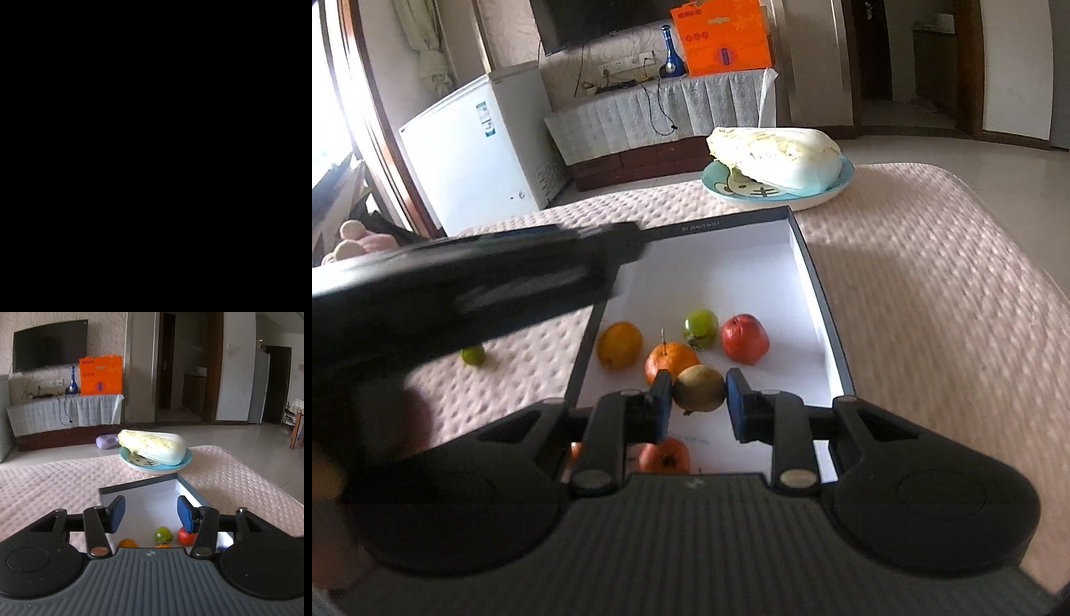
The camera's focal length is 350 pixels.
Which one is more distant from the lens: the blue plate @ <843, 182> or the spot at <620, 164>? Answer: The spot at <620, 164>.
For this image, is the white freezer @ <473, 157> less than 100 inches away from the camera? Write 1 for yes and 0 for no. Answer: 1
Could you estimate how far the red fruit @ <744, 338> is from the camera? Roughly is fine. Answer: 9 inches.
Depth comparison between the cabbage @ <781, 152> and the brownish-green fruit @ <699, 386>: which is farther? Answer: The cabbage.
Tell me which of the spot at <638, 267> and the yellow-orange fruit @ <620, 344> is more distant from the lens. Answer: The spot at <638, 267>.
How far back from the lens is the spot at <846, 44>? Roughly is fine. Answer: 58 inches.
